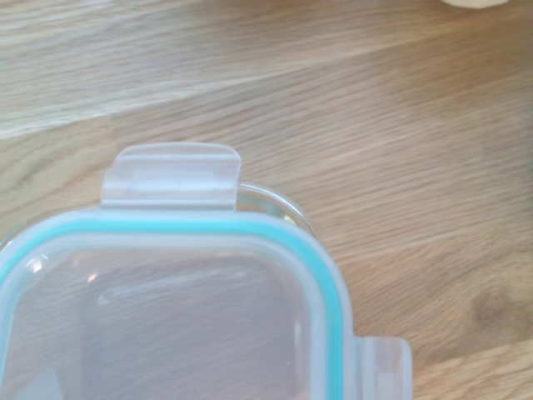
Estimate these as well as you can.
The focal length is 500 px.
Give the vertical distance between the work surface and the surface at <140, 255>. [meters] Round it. About 0.02 metres
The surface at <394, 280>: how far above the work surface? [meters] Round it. About 0.00 metres
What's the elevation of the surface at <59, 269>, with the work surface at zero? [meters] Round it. About 0.02 metres
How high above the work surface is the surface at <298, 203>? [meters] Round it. About 0.00 metres
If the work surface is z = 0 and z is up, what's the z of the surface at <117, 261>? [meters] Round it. About 0.02 metres
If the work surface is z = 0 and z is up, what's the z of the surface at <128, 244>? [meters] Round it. About 0.02 metres
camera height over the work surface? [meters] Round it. About 0.24 metres
